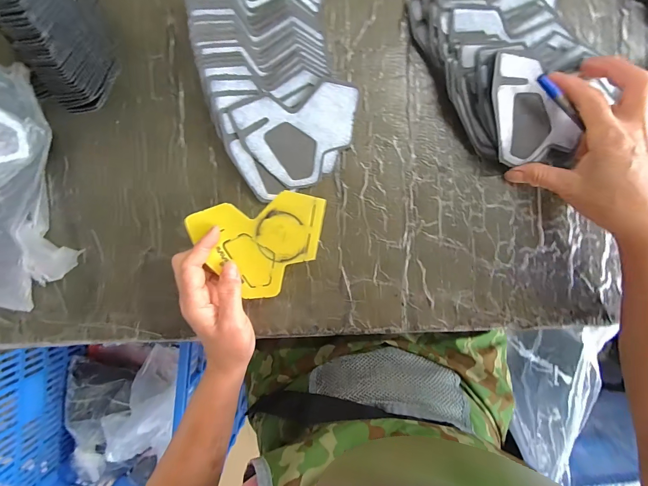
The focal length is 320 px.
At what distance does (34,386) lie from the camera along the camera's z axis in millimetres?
726

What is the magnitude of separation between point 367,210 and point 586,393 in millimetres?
486

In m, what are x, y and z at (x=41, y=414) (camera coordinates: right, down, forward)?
(-0.656, 0.397, 0.752)

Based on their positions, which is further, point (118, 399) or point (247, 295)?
point (118, 399)

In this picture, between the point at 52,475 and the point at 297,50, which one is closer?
the point at 297,50

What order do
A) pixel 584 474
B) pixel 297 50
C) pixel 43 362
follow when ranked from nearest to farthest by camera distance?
pixel 297 50
pixel 584 474
pixel 43 362

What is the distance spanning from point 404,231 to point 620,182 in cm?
17.9

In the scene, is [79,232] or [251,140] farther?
[79,232]

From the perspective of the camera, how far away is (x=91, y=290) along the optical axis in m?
0.368

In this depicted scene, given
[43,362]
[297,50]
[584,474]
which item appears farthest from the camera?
[43,362]

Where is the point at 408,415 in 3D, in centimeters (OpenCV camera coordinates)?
(8.9, 18.2, 34.1)

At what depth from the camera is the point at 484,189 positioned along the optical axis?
33.5 cm

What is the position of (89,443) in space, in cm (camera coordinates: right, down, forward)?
(-57.4, 49.0, 79.1)

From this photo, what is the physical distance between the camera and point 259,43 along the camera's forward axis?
310mm

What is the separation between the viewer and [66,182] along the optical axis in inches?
14.29

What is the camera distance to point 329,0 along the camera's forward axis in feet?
1.085

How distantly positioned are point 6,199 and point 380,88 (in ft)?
1.261

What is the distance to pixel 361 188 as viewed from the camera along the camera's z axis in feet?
1.124

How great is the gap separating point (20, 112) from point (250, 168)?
22.4cm

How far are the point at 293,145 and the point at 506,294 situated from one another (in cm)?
26.8

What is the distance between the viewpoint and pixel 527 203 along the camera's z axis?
33.2 centimetres

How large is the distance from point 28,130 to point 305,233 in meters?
0.285

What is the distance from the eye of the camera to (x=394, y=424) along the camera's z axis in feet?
0.916
